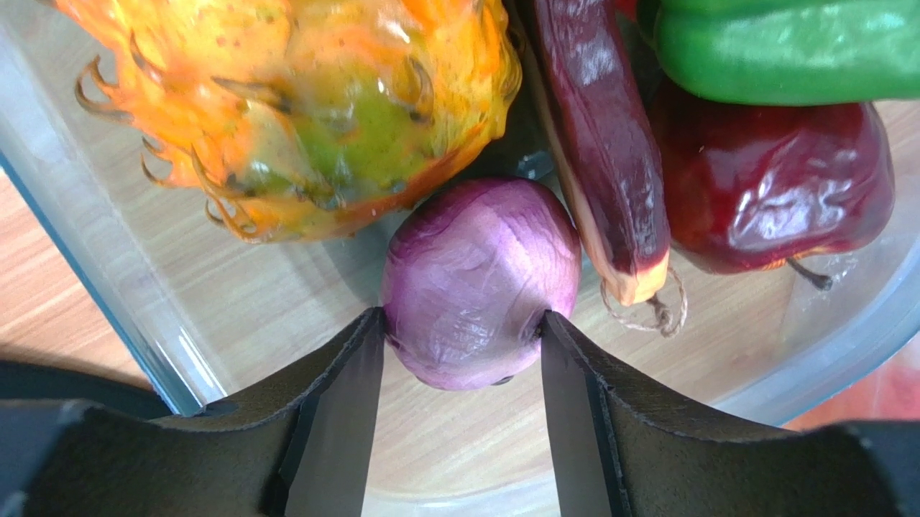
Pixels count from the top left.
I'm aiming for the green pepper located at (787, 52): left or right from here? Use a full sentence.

To bring the tool in line with the green pepper located at (787, 52), nudge it right.

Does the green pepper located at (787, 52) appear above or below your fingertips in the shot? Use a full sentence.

In the shot, the green pepper located at (787, 52) is above the fingertips.

